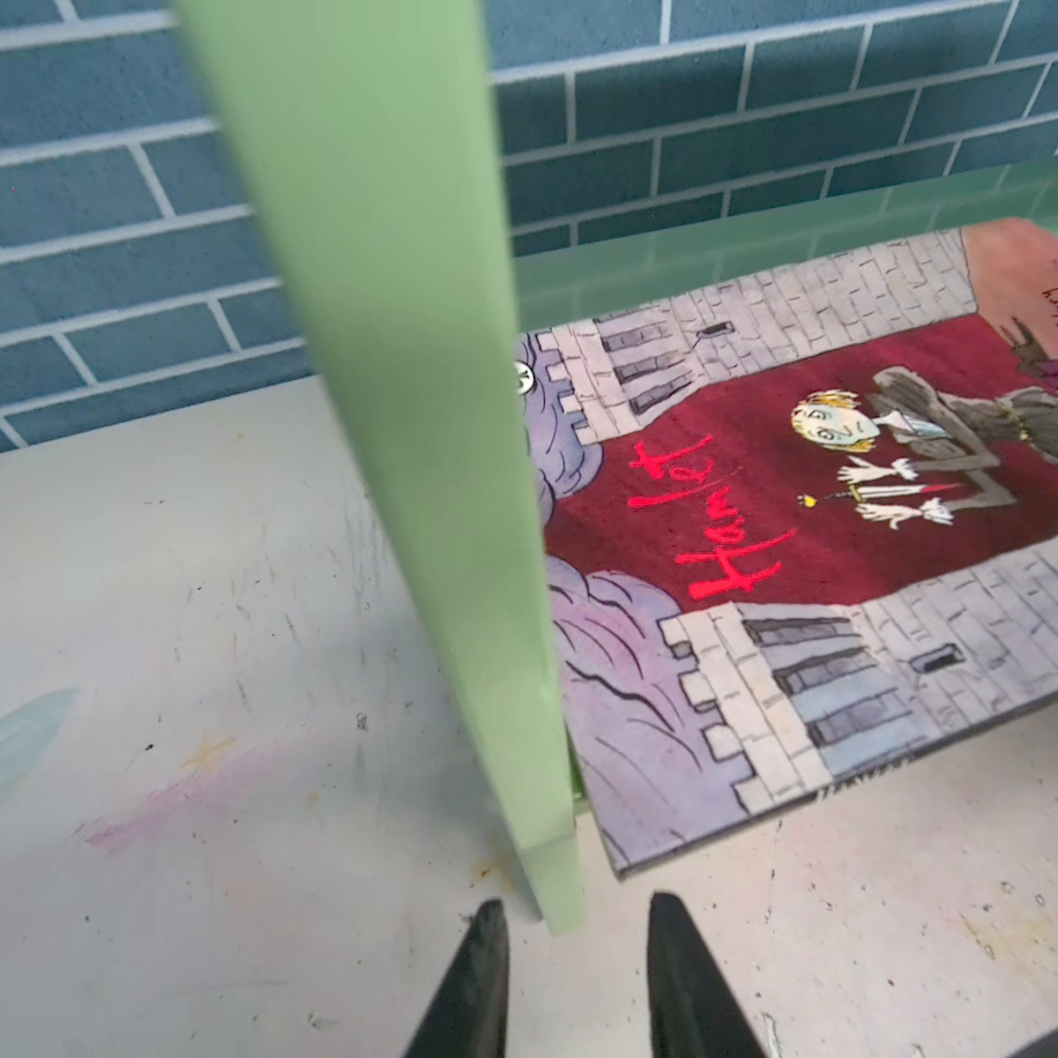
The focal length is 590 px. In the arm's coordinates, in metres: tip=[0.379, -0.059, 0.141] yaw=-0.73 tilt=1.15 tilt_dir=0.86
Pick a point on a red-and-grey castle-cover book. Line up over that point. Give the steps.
Red-and-grey castle-cover book: at (906, 490)
Where the gripper would land: (581, 1016)
Offset right in the image ≈ 0.081 m
Offset up in the image ≈ 0.085 m
Image right, in the arm's axes = (cos(yaw), sin(yaw)) = (cos(-0.73), sin(-0.73)) = (0.745, -0.667)
Image up, in the arm's axes = (-sin(yaw), cos(yaw)) = (0.667, 0.745)
Move = offset right × image right + offset up × image up = 0.081 × (0.745, -0.667) + 0.085 × (0.667, 0.745) = (0.117, 0.009) m
Target = tip + move = (0.379, -0.059) + (0.117, 0.009) = (0.496, -0.050) m
Length of the move = √(0.117² + 0.009²) = 0.117 m
Lined up already (within 0.02 m)? 0.117 ≥ 0.02, so no
